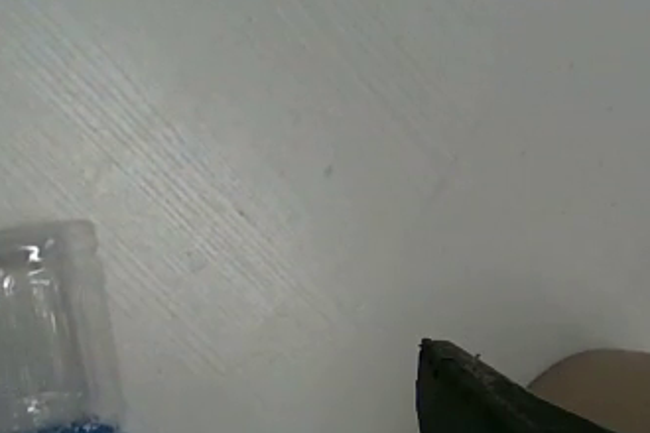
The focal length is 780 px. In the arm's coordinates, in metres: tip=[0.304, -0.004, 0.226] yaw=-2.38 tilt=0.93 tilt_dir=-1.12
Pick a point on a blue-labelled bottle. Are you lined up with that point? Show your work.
Blue-labelled bottle: at (26, 290)
Going straight down, the gripper lands at: (43, 300)
Gap right in the picture ≈ -0.008 m
Gap up in the picture ≈ 0.005 m
Picture right, in the arm's axes = (cos(yaw), sin(yaw)) = (cos(-2.38), sin(-2.38)) = (-0.724, -0.690)
Picture up, in the arm's axes = (-sin(yaw), cos(yaw)) = (0.690, -0.724)
Move = gap right · picture right + gap up · picture up = -0.008 · (-0.724, -0.690) + 0.005 · (0.690, -0.724) = (0.009, 0.002) m
Goal = tip + move = (0.304, -0.004) + (0.009, 0.002) = (0.313, -0.002) m
Length of the move = √(0.009² + 0.002²) = 0.009 m
Lined up (within 0.02 m)? 0.009 < 0.02, so yes
